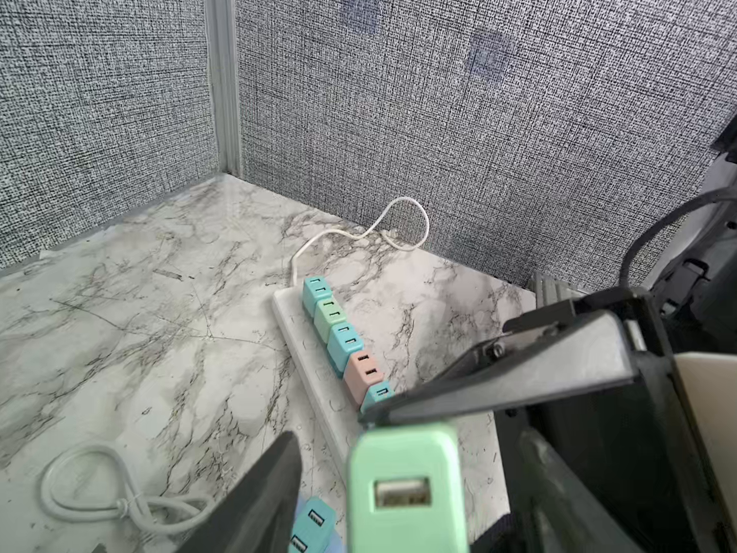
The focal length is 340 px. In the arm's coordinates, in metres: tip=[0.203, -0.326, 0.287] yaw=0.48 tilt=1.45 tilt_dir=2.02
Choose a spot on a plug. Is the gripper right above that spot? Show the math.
Plug: pixel (402, 486)
Going straight down, the gripper lands at: (403, 445)
Offset right in the image ≈ -0.003 m
Offset up in the image ≈ -0.015 m
Image right, in the arm's axes = (cos(yaw), sin(yaw)) = (cos(0.48), sin(0.48)) = (0.887, 0.462)
Image up, in the arm's axes = (-sin(yaw), cos(yaw)) = (-0.462, 0.887)
Move = offset right × image right + offset up × image up = -0.003 × (0.887, 0.462) + (-0.015) × (-0.462, 0.887) = (0.004, -0.015) m
Goal = tip + move = (0.203, -0.326) + (0.004, -0.015) = (0.207, -0.341) m
Length of the move = √(0.004² + (-0.015)²) = 0.016 m
Lined up (within 0.02 m)? 0.016 < 0.02, so yes
